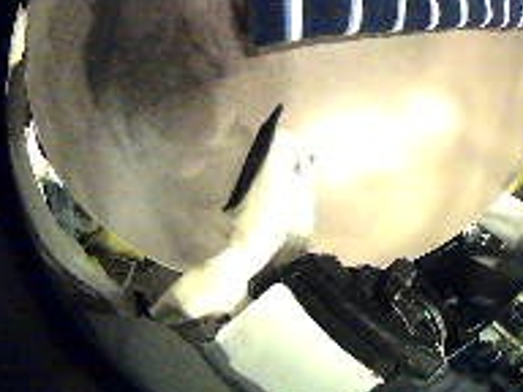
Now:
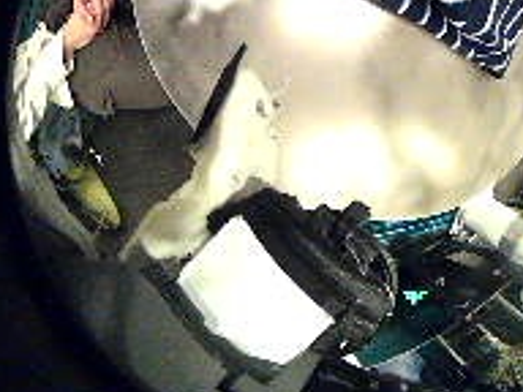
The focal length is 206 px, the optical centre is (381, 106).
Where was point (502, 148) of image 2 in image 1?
[520, 150]
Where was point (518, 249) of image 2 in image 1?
out of view
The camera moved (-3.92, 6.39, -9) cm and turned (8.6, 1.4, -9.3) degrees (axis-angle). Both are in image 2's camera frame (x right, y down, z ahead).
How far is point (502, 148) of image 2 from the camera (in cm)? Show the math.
Same point in image 1: (520, 150)
Lens distortion: too large to triangulate
Depth by eye ≈ 36.4 cm
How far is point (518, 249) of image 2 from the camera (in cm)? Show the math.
Same point in image 1: out of view, so can't triangulate
Depth by eye ≈ 31.6 cm
